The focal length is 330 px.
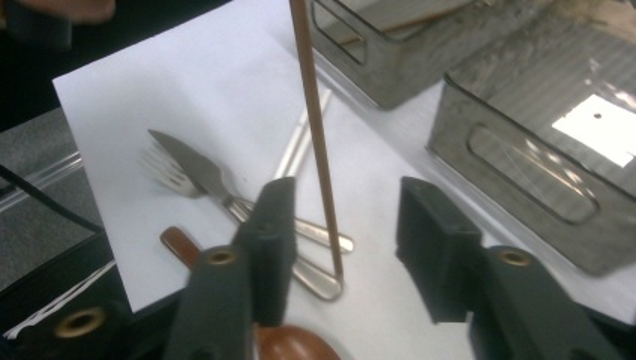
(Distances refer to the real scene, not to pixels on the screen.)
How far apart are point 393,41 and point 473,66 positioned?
0.196ft

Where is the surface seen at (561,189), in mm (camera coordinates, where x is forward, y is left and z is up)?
(245, -184, -7)

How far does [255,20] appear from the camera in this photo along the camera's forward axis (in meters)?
0.403

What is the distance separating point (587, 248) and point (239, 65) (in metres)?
0.345

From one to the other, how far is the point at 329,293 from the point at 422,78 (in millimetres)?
203

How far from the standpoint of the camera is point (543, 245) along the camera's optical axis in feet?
0.740

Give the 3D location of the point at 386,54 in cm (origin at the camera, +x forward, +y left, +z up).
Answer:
(25.4, -5.3, 9.8)

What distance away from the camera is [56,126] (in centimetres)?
130.2

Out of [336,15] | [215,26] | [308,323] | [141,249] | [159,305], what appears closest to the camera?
[159,305]

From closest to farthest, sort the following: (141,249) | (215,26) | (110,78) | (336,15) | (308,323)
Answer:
(308,323) < (141,249) < (336,15) < (110,78) < (215,26)

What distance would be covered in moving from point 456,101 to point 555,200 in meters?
0.111

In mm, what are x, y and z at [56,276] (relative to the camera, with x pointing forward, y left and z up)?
(367, 297, -110)

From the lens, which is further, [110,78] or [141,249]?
[110,78]

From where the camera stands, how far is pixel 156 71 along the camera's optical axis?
0.370 m

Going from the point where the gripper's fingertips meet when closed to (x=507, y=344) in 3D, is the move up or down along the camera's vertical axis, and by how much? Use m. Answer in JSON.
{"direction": "down", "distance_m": 0.021}

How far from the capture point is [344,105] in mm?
315

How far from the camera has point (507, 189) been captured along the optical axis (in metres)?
0.225

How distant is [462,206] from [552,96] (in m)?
0.144

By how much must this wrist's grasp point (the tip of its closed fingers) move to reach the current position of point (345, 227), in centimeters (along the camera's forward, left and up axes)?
(13.7, -1.3, -2.9)

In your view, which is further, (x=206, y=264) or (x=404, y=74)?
(x=404, y=74)

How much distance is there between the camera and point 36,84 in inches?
43.15

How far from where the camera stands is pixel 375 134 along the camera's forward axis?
0.293 m

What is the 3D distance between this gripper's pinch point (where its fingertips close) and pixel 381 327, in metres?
0.136

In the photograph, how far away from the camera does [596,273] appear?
8.15 inches

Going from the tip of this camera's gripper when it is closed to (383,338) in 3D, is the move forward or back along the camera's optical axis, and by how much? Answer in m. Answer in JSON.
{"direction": "forward", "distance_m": 0.094}

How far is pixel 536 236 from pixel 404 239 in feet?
0.614

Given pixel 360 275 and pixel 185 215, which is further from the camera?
pixel 185 215
